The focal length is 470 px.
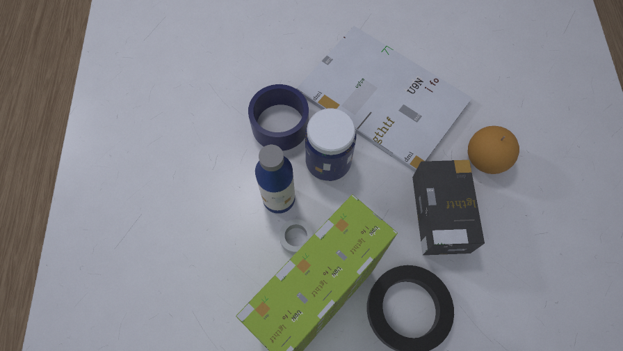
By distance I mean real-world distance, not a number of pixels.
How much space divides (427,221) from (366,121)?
0.194 meters

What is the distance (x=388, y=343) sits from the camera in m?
0.601

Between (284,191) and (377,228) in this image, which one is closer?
(377,228)

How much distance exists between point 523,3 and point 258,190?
588 millimetres

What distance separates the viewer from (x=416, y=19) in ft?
2.722

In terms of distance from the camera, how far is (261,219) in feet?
2.261

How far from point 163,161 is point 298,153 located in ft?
0.693

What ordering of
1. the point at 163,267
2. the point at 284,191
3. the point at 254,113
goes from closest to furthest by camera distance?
the point at 284,191 < the point at 163,267 < the point at 254,113

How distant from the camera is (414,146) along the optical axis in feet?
2.367

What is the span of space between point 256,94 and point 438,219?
32.6 cm

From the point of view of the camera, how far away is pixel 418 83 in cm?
76.5

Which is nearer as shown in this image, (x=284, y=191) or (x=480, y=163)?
(x=284, y=191)

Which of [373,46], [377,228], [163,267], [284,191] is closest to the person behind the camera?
[377,228]

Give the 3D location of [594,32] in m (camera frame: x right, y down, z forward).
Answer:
(0.498, -0.252, 0.820)

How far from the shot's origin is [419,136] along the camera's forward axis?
0.728 metres

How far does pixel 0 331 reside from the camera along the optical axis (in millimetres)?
1218

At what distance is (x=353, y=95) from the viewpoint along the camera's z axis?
75.6 centimetres

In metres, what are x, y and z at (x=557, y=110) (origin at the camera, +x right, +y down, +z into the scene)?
(0.401, -0.106, 0.760)

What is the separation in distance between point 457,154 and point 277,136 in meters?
0.282

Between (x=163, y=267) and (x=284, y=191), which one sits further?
(x=163, y=267)

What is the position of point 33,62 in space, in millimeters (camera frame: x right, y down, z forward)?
(-917, -373, 1537)

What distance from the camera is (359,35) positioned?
802mm

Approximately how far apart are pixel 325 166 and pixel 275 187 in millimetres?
95
